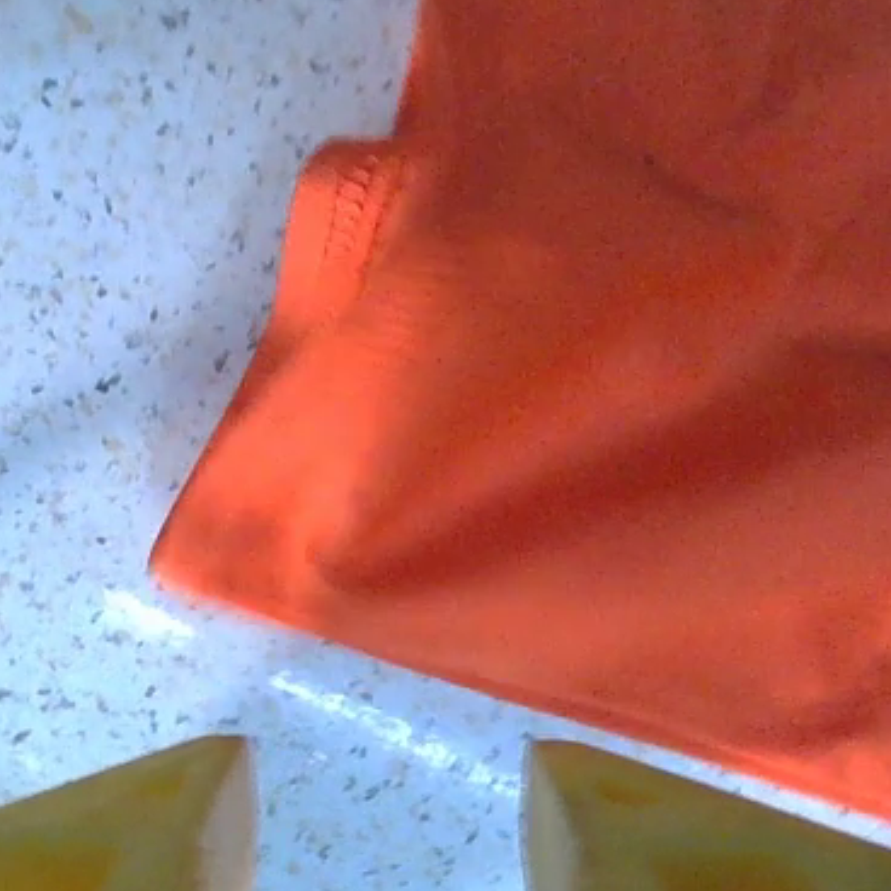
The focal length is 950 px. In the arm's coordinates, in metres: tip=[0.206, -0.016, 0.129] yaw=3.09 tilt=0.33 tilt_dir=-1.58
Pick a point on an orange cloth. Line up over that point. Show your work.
Orange cloth: pixel (693, 403)
Where the gripper would land: (396, 526)
Error right in the picture ≈ 0.063 m
Error up in the picture ≈ 0.027 m
Picture right, in the arm's axes = (cos(yaw), sin(yaw)) = (cos(3.09), sin(3.09)) = (-0.999, 0.052)
Picture up, in the arm's axes = (-sin(yaw), cos(yaw)) = (-0.052, -0.999)
Move = error right * picture right + error up * picture up = 0.063 * (-0.999, 0.052) + 0.027 * (-0.052, -0.999) = (-0.064, -0.024) m
New position = tip + move = (0.206, -0.016) + (-0.064, -0.024) = (0.142, -0.040) m
Distance to move = sqrt((-0.064)^2 + (-0.024)^2) = 0.068 m
Lined up to begin with (within 0.02 m)? 0.068 >= 0.02, so no
